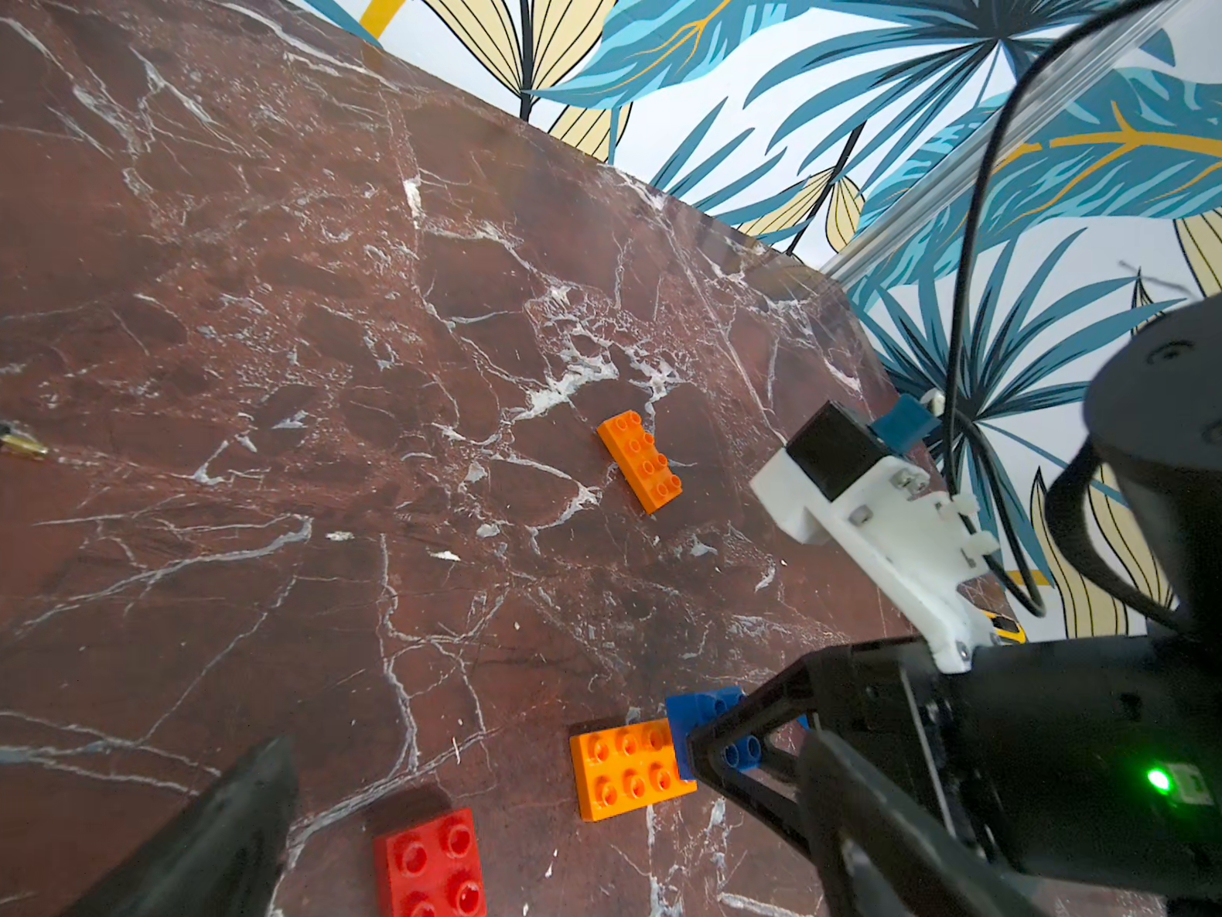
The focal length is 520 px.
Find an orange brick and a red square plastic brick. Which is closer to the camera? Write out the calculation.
Orange brick: at (621, 759), depth ≈ 24.2 cm
Red square plastic brick: at (431, 881), depth ≈ 17.6 cm
Compare the depths: 17.6 < 24.2
Closer: red square plastic brick
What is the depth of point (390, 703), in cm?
21.3
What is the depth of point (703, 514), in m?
0.368
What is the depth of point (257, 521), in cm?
21.8
